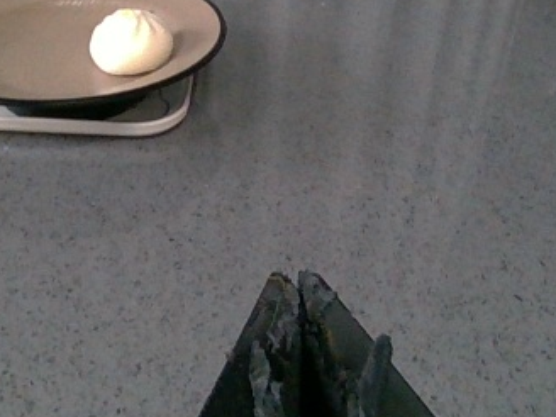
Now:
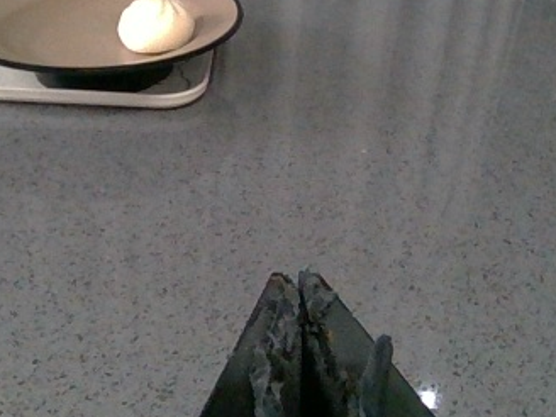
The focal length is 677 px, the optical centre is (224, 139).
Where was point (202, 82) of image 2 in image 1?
[182, 105]
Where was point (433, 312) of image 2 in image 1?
[439, 391]
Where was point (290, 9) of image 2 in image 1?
[277, 15]
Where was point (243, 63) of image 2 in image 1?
[227, 80]
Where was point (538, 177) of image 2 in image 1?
[548, 215]
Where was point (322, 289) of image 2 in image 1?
on the gripper
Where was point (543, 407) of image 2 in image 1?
out of view
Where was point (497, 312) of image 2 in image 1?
[510, 389]
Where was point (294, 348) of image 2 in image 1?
on the gripper
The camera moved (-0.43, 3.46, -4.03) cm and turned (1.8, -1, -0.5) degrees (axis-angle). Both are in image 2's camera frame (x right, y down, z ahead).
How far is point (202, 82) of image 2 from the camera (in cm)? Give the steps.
Match in image 1: (182, 105)
Lens distortion: small
Without the rotation = (182, 105) rotated by (-1.8, 1, 0.5) degrees = (194, 126)
Parallax in y = 126 − 82 = 44 px
Pixels from centre = 126 − 139 = -13 px
Depth = (focal length × move down − pixels from centre × move ahead) / parallax = (677 × 3.46 − (-13) × (-4.03)) / 44 = (2342.42 − 52.39) / 44 = 2290.03 / 44 = 52.0 cm
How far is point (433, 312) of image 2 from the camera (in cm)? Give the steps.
Match in image 1: (439, 391)
Lens distortion: small
Without the rotation = (439, 391) rotated by (-1.8, 1, 0.5) degrees = (453, 419)
Parallax in y = 419 − 312 = 107 px
Pixels from centre = 419 − 139 = 280 px
Depth = (focal length × move down − pixels from centre × move ahead) / parallax = (677 × 3.46 − 280 × (-4.03)) / 107 = (2342.42 − (-1128.4)) / 107 = 3470.82 / 107 = 32.4 cm
